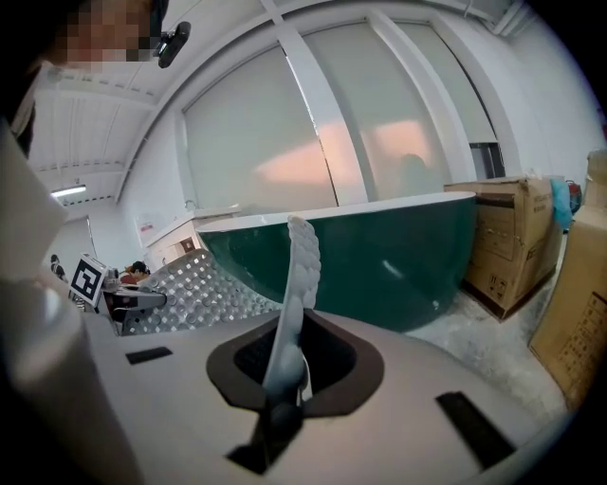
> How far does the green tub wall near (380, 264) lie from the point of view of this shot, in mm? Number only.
359
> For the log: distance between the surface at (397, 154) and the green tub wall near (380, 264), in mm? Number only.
1076
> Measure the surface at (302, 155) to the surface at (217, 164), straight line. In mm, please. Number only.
957
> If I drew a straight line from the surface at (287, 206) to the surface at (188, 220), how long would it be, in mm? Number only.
788
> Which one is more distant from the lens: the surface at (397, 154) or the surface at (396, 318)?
surface at (397, 154)
